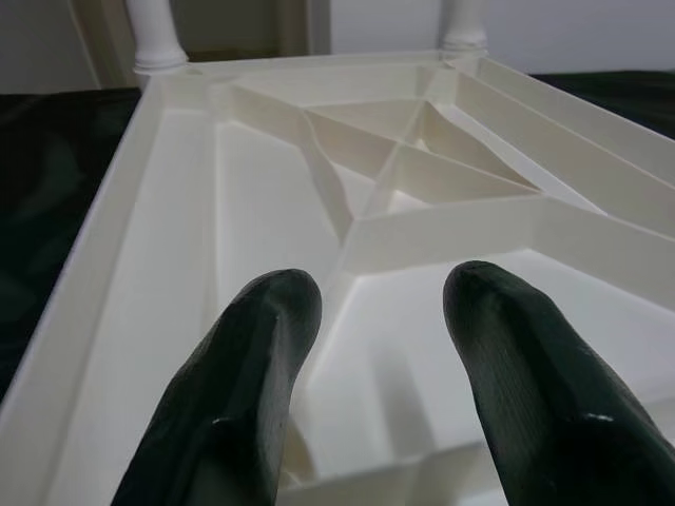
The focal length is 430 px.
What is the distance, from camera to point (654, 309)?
0.195m

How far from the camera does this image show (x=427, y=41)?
471 mm

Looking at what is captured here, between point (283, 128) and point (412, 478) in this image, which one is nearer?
point (412, 478)

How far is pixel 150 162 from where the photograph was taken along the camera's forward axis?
27.8 centimetres

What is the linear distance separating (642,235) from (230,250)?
0.632 feet

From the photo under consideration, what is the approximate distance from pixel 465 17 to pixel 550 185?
0.252 meters

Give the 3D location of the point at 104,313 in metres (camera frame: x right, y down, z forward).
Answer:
(-0.093, 0.024, 0.169)

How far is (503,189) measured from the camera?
23.8cm

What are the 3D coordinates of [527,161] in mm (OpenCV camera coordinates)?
(137, -66, 312)

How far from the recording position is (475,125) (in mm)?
377

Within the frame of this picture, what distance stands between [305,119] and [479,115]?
0.171 meters

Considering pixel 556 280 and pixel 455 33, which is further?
pixel 455 33

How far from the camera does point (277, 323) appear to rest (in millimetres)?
74

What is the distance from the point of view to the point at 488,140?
344mm

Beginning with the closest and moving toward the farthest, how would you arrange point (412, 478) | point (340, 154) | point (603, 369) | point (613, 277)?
point (603, 369) → point (412, 478) → point (613, 277) → point (340, 154)

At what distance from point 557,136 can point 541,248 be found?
113mm

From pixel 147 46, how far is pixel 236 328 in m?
0.397

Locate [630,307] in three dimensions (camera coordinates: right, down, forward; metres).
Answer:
(0.133, 0.025, 0.196)

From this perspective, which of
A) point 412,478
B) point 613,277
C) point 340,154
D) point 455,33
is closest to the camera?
point 412,478

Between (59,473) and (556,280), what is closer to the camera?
(59,473)

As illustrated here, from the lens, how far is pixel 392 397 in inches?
5.82

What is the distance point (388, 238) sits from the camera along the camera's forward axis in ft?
0.655
